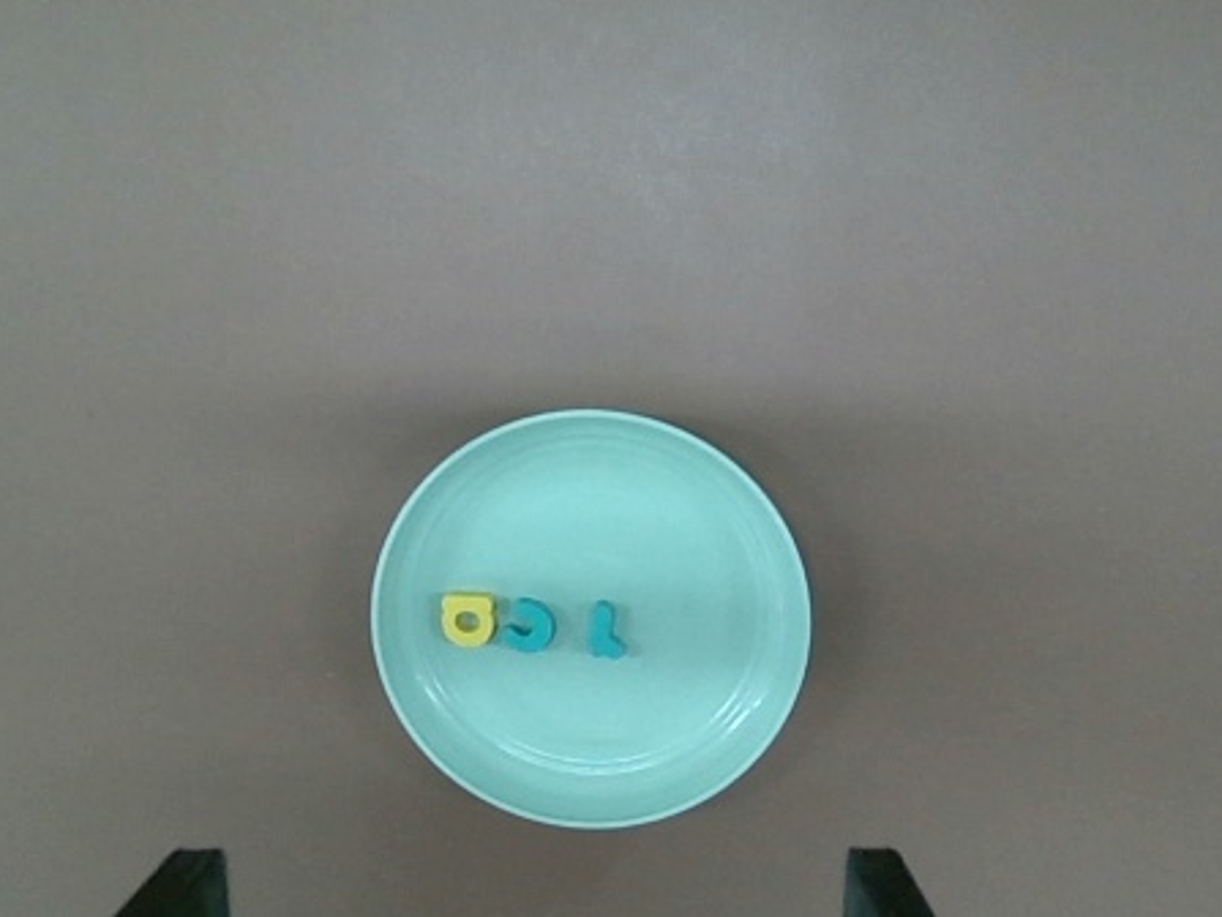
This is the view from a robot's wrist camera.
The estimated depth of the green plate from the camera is 489 mm.
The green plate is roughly 198 mm across.
